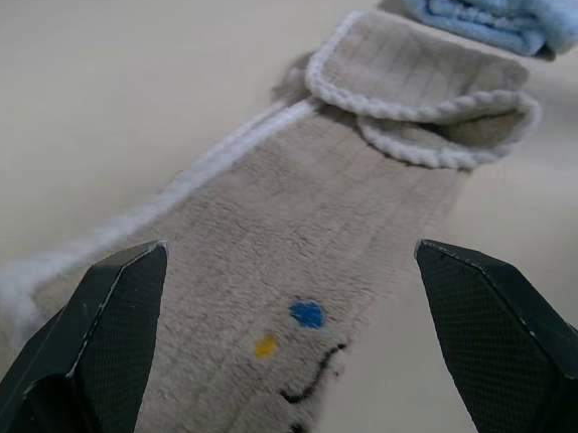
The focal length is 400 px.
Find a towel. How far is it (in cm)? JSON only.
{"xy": [438, 103], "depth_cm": 21.6}
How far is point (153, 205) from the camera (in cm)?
16.2
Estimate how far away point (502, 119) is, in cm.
19.7
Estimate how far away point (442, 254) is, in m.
0.091
